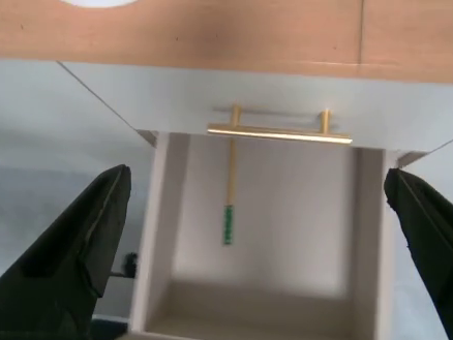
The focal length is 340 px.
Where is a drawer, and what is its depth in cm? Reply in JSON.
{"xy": [274, 299], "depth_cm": 58.3}
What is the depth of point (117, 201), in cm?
10.8
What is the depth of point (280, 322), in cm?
57.8
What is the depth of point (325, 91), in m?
0.282
